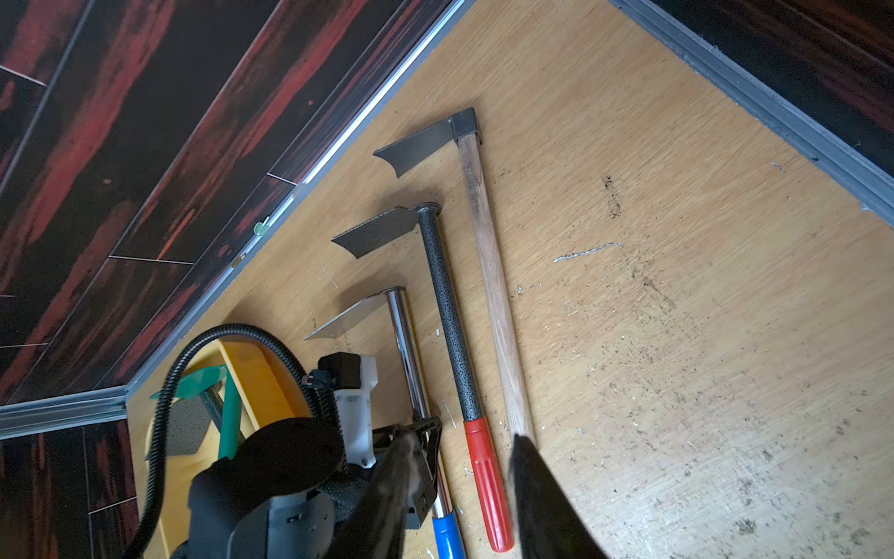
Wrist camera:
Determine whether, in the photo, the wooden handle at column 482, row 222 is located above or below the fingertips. above
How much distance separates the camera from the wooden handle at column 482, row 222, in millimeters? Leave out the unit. 346
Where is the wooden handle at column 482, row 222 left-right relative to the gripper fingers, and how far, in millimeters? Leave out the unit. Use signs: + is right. 30
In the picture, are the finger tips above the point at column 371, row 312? no
